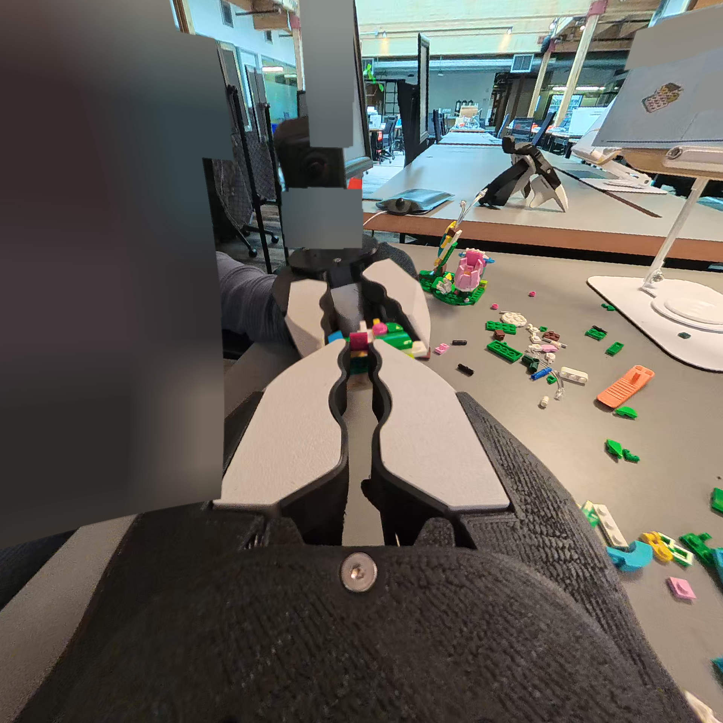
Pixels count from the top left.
Query: Of the surface at (x=326, y=382) and the surface at (x=276, y=121), which one is farther from the camera?
Result: the surface at (x=276, y=121)
Query: Of the surface at (x=489, y=253) and the surface at (x=560, y=31), which sits deeper in the scene?
Result: the surface at (x=560, y=31)
Query: What distance separates the surface at (x=224, y=178) from the camera? Use cm.
Result: 209.7 cm
Query: Could you estimate how far the surface at (x=704, y=448) is from the camera? Use cm.
Result: 23.0 cm
Query: Estimate the real-world distance between the surface at (x=704, y=448) and the surface at (x=555, y=683). Use cm.
Result: 30.4 cm
Query: What's the range from the camera to the surface at (x=555, y=683)? Use cm.
Result: 3.9 cm
Query: How far is the surface at (x=489, y=253) to the surface at (x=276, y=121)? Use cm.
Result: 495.0 cm
